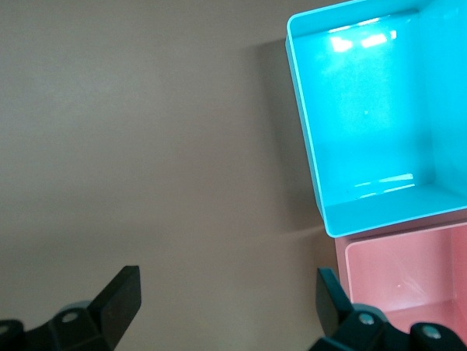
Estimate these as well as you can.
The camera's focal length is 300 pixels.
Question: Which way should you move, and how far in each direction, so you point directly at the blue bin near (381, 110)?
Answer: Adjust 239 mm to the right and 112 mm up.

Question: Does the TCP fall short of the blue bin near (381, 110) after 600 mm along its heading? Write 1 for yes and 0 for no.
Answer: 0

